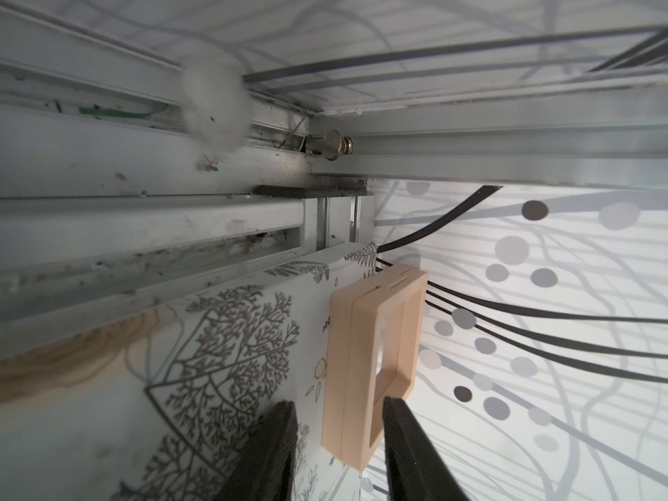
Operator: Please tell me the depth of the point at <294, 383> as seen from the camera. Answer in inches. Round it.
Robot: ~4 in
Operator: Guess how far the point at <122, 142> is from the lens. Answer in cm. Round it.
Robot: ~9 cm
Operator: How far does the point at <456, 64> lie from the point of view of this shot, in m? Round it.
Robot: ~0.10 m
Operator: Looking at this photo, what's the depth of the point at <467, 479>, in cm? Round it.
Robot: ~18 cm
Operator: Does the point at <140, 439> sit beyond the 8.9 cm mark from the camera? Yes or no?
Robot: no
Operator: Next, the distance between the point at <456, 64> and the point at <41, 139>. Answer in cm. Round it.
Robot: ~12 cm
